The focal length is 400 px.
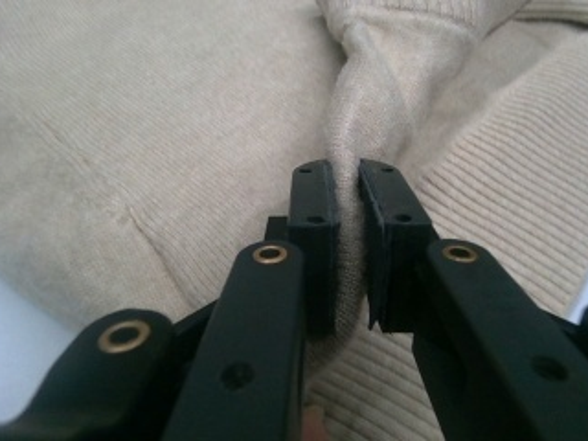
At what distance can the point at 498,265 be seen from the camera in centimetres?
7.1

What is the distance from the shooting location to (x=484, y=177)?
0.131 meters

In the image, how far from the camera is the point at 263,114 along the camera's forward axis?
134mm

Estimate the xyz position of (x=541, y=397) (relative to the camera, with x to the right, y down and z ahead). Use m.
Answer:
(0.030, 0.021, 0.046)

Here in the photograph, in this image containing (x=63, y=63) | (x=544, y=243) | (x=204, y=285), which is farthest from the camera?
(x=63, y=63)

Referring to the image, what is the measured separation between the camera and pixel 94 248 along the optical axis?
103 millimetres

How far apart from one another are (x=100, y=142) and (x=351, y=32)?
9.0 cm

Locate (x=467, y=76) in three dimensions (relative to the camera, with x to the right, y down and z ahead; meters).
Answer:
(0.074, -0.062, 0.165)

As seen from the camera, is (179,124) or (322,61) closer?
(179,124)

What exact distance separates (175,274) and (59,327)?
0.033m

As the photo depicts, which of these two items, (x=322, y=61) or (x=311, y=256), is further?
(x=322, y=61)

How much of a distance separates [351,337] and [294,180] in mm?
40

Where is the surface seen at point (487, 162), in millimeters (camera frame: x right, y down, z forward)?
(68, -20, 135)

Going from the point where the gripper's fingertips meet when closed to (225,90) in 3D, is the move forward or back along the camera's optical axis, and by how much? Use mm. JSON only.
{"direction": "forward", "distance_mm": 33}

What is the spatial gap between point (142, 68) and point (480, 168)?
0.414 ft

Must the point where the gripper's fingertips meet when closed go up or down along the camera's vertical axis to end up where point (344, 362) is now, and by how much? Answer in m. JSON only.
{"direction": "down", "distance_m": 0.038}

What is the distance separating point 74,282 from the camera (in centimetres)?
10.0

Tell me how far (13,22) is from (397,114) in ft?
0.452

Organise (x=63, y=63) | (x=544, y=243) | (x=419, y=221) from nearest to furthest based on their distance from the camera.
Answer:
1. (x=419, y=221)
2. (x=544, y=243)
3. (x=63, y=63)

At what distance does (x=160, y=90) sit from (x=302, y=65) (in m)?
0.053

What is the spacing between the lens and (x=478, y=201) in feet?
0.414

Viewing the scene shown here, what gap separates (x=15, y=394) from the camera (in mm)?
103

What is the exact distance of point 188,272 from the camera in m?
0.102

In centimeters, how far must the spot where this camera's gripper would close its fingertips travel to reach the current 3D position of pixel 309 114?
4.5

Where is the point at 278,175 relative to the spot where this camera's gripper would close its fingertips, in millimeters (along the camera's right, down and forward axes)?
(-17, -9, 12)

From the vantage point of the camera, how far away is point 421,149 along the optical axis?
0.453ft

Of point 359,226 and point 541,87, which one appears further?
point 541,87
